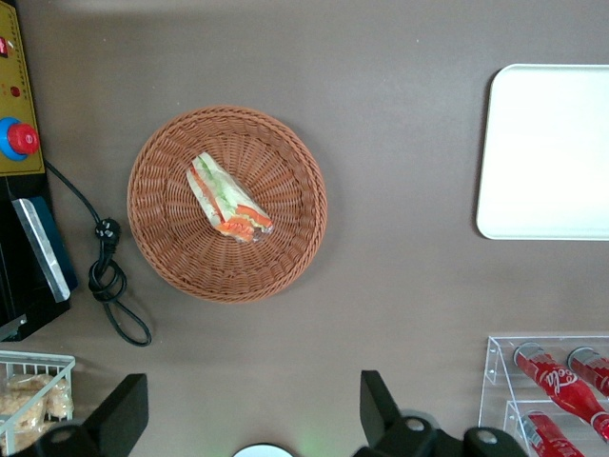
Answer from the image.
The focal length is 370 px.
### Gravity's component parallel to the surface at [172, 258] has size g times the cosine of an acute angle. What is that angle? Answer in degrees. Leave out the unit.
39

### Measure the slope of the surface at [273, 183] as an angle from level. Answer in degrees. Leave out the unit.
1

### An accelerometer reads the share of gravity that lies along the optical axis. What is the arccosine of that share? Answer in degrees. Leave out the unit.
11

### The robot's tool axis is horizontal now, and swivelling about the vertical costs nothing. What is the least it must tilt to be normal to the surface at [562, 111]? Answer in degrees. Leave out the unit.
90

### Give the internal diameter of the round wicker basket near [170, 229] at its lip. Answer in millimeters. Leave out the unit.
275

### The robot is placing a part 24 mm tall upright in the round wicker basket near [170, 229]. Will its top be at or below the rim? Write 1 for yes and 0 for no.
1

